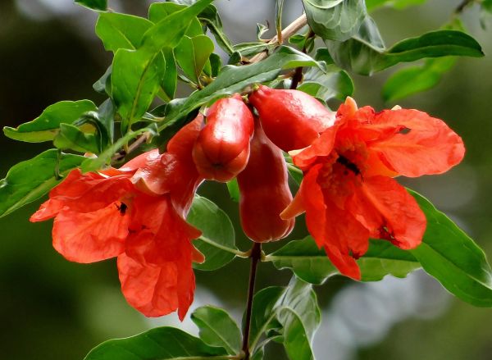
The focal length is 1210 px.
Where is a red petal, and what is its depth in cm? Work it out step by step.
Location: (333, 227)
Endpoints: (304, 176), (360, 277)
Size in the image = √((360 - 304)² + (277 - 176)²) = 115 px
Actual size ≈ 2.8 cm
Distance = focal length × actual size / size in the image = 1210 × 2.8 / 115 = 29.5 cm
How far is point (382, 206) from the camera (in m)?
0.292
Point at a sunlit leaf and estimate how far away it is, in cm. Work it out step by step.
Location: (402, 52)
Endpoints: (330, 52), (477, 43)
Size in the image = √((477 - 330)² + (52 - 43)²) = 147 px
Actual size ≈ 3.9 cm
Distance = focal length × actual size / size in the image = 1210 × 3.9 / 147 = 32.1 cm
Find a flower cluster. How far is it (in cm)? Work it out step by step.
Location: (266, 198)
Endpoints: (34, 221), (460, 142)
Size in the image = √((460 - 34)² + (221 - 142)²) = 433 px
Actual size ≈ 10.6 cm
Distance = focal length × actual size / size in the image = 1210 × 10.6 / 433 = 29.6 cm
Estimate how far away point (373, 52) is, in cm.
32.2
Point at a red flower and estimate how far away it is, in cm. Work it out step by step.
Location: (134, 224)
Endpoints: (107, 170), (181, 317)
Size in the image = √((181 - 107)² + (317 - 170)²) = 165 px
Actual size ≈ 4.1 cm
Distance = focal length × actual size / size in the image = 1210 × 4.1 / 165 = 30.1 cm
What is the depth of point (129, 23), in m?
0.310
